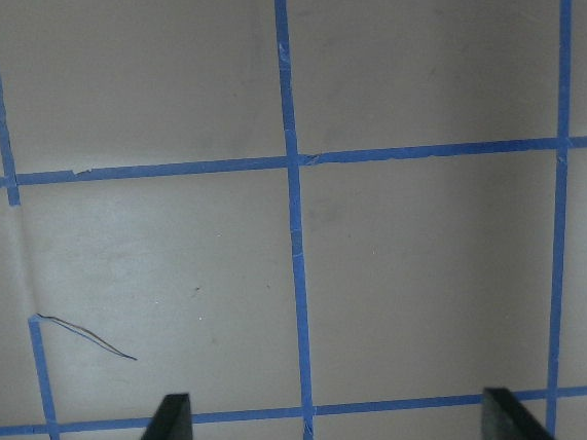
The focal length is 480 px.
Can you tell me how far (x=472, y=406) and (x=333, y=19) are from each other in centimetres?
38.4

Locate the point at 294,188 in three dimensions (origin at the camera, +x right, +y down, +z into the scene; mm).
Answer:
(1, -28, 426)

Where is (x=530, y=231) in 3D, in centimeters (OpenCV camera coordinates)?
(21.8, 1.1, 43.6)

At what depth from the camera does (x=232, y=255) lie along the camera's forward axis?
43.6 centimetres

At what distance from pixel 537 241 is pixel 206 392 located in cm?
34.2

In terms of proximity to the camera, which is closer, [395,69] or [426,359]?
[395,69]

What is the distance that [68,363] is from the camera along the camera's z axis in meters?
0.45

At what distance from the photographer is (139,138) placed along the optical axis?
417mm

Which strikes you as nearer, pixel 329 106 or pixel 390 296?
pixel 329 106

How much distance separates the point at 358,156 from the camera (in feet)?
1.39

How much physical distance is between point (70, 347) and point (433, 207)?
36.1cm

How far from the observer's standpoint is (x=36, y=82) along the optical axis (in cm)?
40.8

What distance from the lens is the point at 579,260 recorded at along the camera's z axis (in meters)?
0.44

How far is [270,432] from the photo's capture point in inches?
18.35

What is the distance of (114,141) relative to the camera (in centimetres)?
41.7

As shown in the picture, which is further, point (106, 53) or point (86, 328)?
point (86, 328)

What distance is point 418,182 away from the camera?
0.43m

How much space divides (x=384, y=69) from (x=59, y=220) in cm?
31.5

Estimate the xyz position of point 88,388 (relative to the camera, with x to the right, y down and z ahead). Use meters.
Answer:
(-0.196, 0.161, 0.456)

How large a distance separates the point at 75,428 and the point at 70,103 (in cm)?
30.7

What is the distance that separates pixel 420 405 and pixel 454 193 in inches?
8.24
